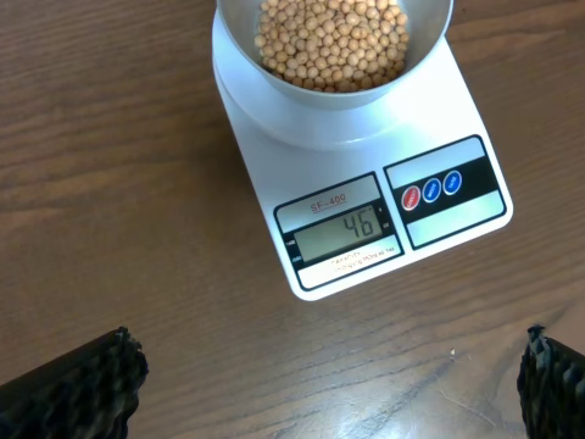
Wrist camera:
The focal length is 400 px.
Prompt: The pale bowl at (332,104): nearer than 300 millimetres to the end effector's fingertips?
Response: yes

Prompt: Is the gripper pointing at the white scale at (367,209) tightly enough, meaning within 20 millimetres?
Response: no

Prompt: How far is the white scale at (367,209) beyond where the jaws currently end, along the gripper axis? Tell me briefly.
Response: Approximately 158 millimetres.

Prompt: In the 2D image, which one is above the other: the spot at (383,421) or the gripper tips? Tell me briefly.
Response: The gripper tips appear above the spot at (383,421) in the 2D image.

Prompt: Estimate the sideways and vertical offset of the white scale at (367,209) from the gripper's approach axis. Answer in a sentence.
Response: It's 21 millimetres to the right and 32 millimetres down.

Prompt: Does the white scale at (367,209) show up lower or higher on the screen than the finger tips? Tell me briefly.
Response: The white scale at (367,209) is higher in the picture.

